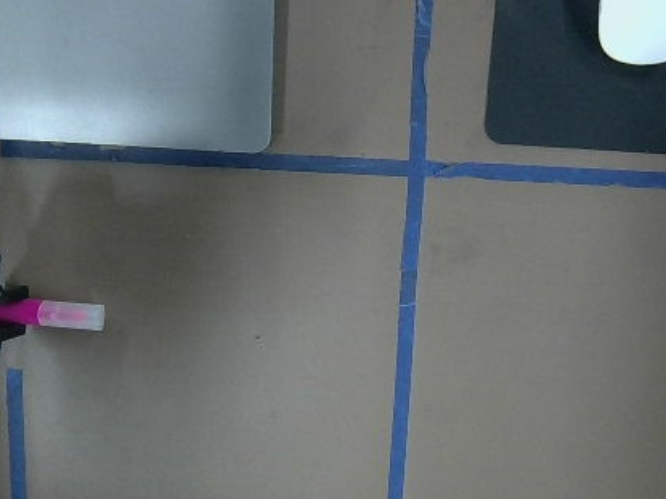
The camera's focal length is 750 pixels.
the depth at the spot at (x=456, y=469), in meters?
0.478 m.

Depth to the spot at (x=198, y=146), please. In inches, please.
17.8 in.

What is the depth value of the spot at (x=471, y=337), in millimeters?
468 mm.

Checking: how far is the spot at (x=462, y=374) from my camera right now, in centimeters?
47.1 cm.

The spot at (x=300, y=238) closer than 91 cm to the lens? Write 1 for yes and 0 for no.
1

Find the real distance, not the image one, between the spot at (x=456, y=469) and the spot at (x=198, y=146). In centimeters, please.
26.1 cm.

